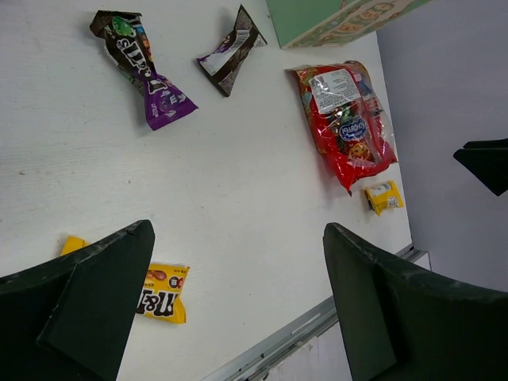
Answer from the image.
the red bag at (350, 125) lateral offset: 0.178 m right
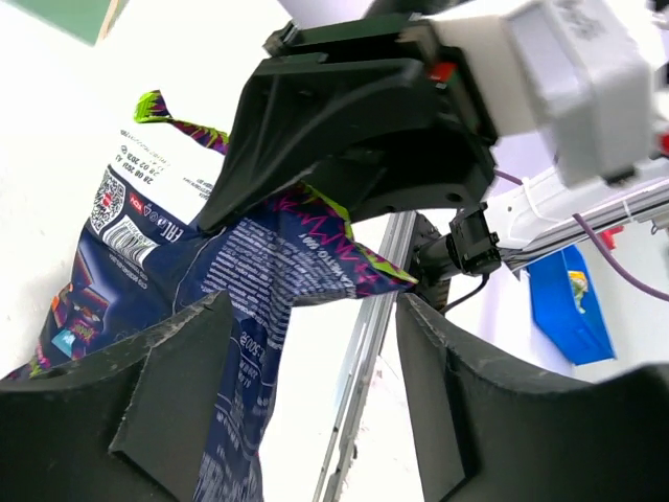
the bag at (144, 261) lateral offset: 0.082 m left
